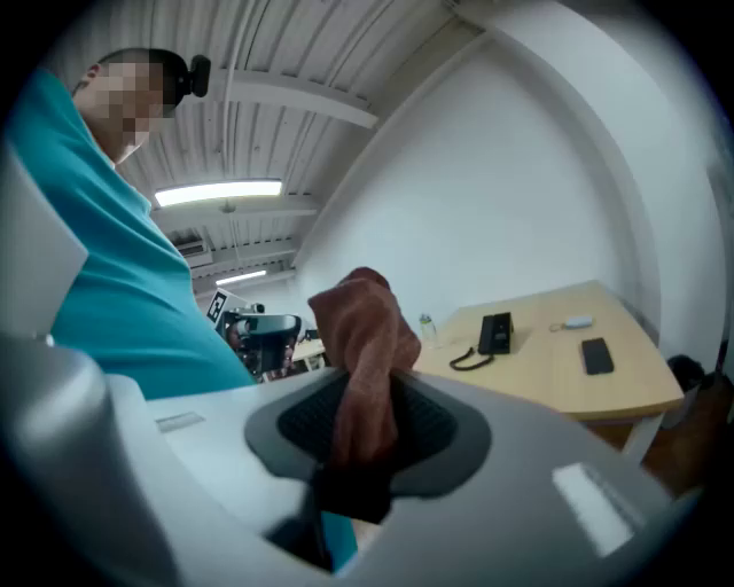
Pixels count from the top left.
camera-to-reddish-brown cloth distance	4 inches
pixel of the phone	(494, 331)
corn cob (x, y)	no corn cob in view
